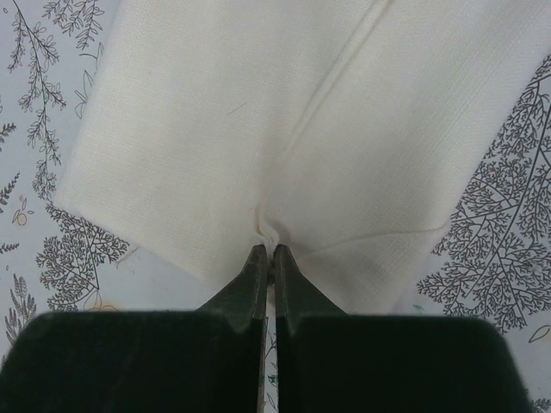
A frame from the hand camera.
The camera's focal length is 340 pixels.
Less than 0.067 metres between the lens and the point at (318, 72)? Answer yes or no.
No

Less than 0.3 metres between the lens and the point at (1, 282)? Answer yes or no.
Yes

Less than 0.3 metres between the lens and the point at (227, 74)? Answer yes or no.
Yes

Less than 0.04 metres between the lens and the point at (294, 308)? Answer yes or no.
No

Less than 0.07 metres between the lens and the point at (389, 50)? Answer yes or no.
No

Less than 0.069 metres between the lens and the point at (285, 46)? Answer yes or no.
No

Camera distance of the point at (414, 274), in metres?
0.142 metres

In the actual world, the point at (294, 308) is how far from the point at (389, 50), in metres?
0.110 metres

